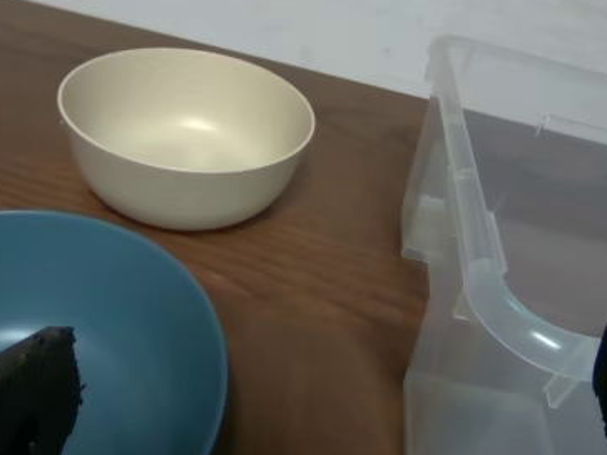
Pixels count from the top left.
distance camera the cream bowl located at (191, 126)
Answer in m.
About 0.439 metres.

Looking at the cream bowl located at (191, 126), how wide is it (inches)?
It's about 5.8 inches across.

